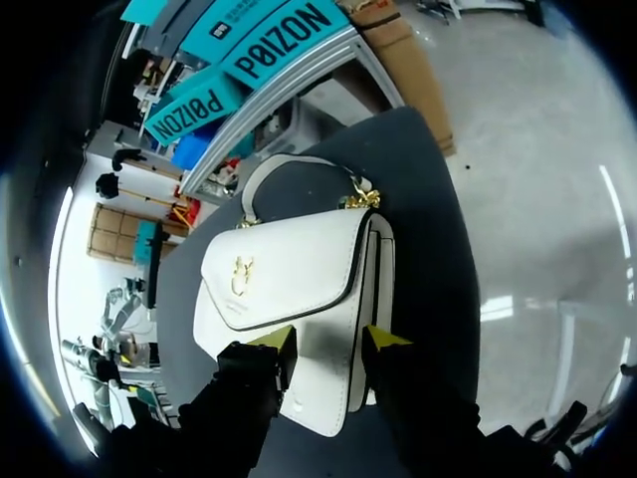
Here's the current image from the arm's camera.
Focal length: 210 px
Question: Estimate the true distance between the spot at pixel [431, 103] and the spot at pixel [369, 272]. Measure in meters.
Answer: ~0.738 m

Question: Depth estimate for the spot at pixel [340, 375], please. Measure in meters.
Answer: ~0.099 m

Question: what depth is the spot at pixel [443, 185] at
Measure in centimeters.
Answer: ~13.3 cm

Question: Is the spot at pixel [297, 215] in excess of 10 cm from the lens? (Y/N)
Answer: Y

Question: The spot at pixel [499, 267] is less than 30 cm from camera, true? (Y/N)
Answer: N

